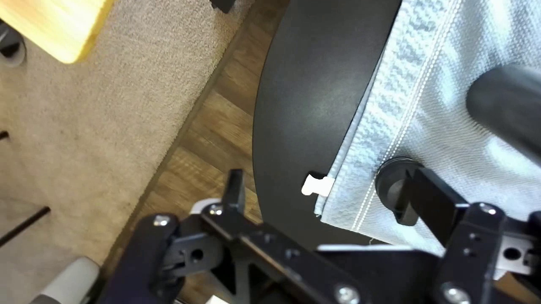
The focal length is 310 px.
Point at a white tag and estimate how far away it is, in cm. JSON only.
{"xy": [318, 185], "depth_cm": 48.7}
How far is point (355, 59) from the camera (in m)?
0.41
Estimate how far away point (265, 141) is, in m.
0.47
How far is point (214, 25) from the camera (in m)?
1.13
